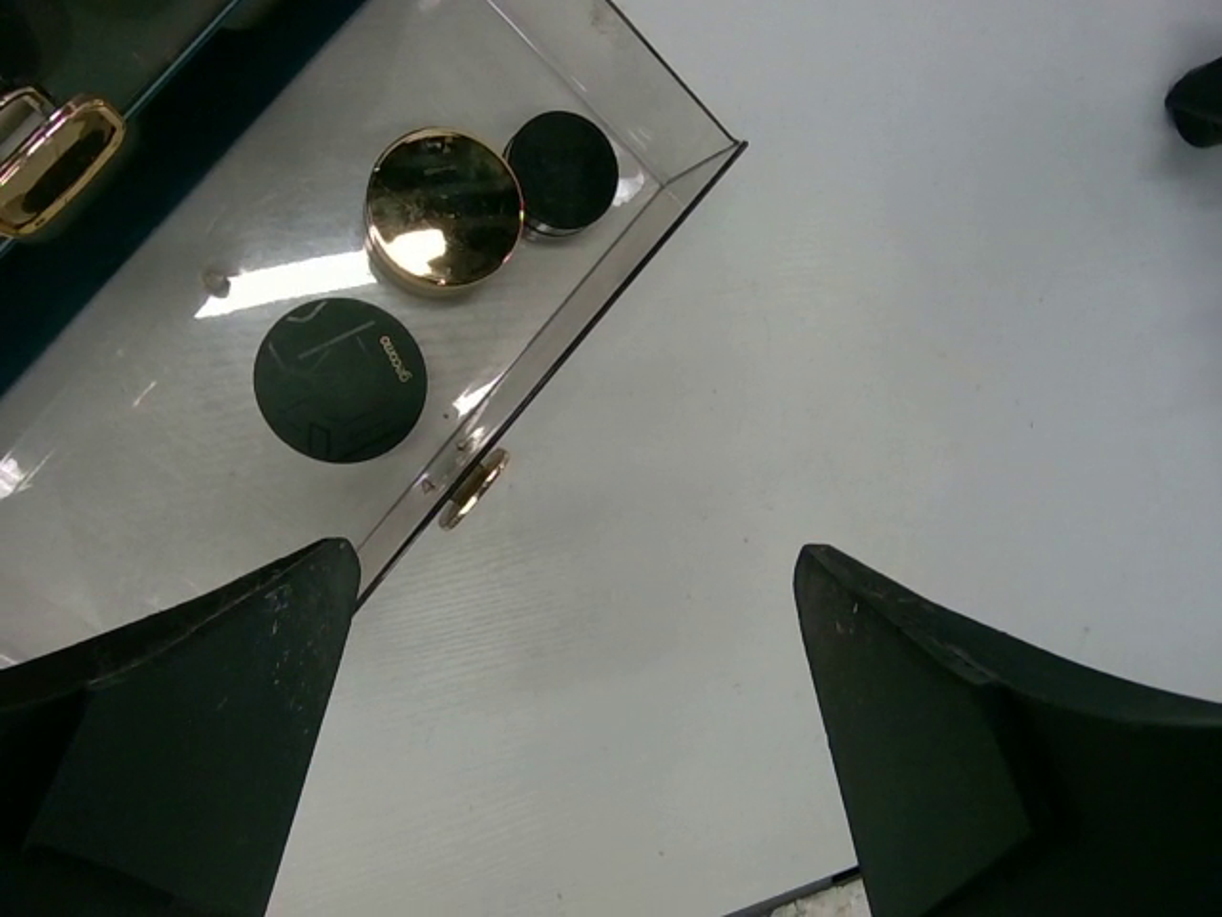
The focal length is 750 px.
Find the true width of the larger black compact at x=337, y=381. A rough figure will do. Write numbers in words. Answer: Six centimetres
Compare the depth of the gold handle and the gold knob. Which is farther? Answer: The gold knob
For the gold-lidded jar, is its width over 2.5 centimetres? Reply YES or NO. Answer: YES
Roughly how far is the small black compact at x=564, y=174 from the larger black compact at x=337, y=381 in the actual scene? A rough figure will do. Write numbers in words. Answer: Twelve centimetres
